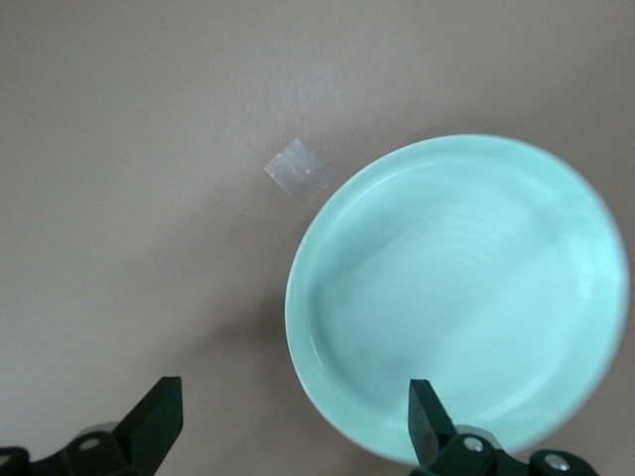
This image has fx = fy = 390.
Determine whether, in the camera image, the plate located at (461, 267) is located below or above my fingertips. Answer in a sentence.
The plate located at (461, 267) appears above the fingertips in the camera image.
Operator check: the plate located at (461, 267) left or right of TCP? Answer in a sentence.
Relative to the gripper, the plate is on the right.
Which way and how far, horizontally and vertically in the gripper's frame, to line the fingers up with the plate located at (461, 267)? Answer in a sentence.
The sideways and vertical offset from the gripper's axis to the plate located at (461, 267) is 89 mm right and 44 mm up.
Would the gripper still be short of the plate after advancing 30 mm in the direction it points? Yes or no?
yes
